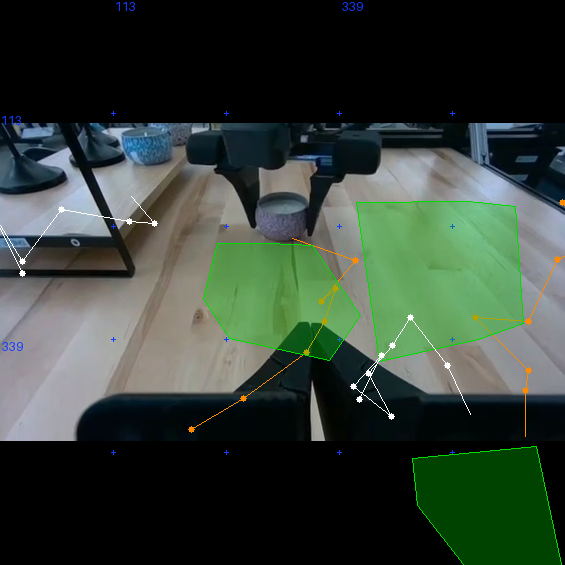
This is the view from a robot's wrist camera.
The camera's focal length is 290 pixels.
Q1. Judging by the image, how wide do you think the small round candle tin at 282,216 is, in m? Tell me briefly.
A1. The width of the small round candle tin at 282,216 is 0.054 meters.

